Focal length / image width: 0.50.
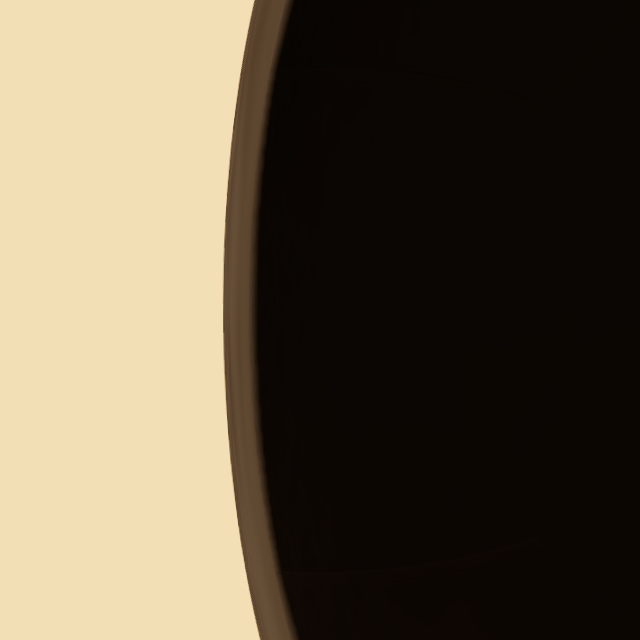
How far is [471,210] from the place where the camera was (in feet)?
0.330

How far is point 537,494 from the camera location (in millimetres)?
70

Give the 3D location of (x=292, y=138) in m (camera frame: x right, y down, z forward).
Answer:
(-0.037, -0.245, 0.385)

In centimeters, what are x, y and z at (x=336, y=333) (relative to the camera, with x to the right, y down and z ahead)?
(1.2, 1.0, 23.5)

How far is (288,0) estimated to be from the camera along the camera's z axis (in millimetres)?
490

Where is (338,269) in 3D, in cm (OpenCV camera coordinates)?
(1.3, -3.6, 23.0)

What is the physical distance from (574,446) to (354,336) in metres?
0.151

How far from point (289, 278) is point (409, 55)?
0.971 feet

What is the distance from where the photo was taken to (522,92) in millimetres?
68

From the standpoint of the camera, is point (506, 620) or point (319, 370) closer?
point (506, 620)

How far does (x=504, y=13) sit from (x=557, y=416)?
0.442 ft

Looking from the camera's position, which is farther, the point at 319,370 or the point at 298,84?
the point at 298,84

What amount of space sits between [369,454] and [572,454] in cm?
13.3

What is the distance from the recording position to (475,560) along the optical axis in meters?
0.088

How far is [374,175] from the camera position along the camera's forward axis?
0.171 meters

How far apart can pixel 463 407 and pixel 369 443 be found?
0.088 metres

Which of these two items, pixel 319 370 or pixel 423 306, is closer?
pixel 423 306

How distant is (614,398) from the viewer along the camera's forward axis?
0.169 feet

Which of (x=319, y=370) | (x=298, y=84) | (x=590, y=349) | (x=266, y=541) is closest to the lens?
(x=266, y=541)

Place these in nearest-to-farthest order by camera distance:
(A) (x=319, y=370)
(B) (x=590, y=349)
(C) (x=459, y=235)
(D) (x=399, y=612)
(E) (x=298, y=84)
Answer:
(B) (x=590, y=349)
(C) (x=459, y=235)
(D) (x=399, y=612)
(A) (x=319, y=370)
(E) (x=298, y=84)

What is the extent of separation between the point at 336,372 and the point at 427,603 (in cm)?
16.8

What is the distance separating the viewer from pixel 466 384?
0.347 ft

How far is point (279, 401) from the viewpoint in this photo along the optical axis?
1.554 feet
